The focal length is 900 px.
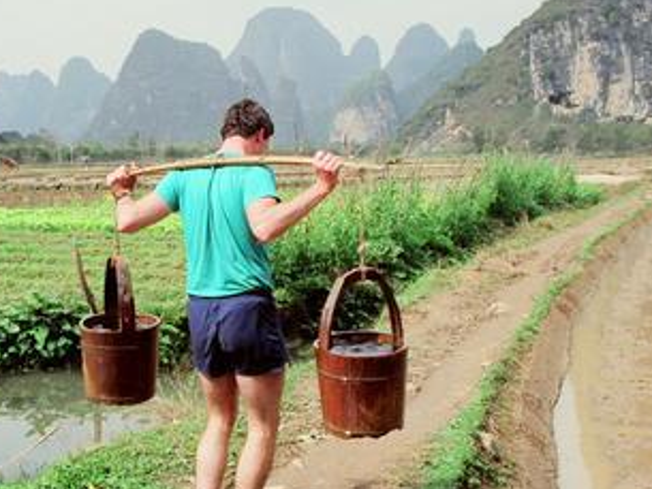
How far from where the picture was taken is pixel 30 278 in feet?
41.5

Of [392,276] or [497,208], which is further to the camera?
[497,208]

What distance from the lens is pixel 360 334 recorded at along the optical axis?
4237 mm

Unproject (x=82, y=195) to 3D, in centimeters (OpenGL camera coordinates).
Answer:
(-847, 170, -3061)

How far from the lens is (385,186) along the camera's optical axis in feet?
46.4

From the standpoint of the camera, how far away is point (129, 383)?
4100mm

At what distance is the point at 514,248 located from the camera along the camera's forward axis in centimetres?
1707

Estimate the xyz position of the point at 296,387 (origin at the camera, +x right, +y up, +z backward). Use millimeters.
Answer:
(-243, -1107, -7086)

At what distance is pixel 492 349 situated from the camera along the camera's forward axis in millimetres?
8437

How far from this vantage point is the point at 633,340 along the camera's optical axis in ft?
33.5

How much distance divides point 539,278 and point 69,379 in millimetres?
6900

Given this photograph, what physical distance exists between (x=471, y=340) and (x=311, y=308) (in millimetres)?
2760

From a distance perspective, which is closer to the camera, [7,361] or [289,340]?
[7,361]

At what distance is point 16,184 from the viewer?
37.1m

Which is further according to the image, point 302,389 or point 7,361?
point 7,361

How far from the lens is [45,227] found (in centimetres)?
1947

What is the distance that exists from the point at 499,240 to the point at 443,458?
44.4 feet

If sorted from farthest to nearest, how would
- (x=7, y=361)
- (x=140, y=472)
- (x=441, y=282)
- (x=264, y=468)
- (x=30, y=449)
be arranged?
(x=441, y=282) > (x=7, y=361) > (x=30, y=449) > (x=140, y=472) > (x=264, y=468)

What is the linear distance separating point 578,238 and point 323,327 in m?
15.7

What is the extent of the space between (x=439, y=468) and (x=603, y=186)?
33263mm

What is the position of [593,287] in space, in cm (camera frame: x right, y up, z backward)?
(376, -59, -1353)

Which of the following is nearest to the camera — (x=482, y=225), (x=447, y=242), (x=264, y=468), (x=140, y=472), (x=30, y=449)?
(x=264, y=468)

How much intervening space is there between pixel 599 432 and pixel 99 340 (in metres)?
4.29
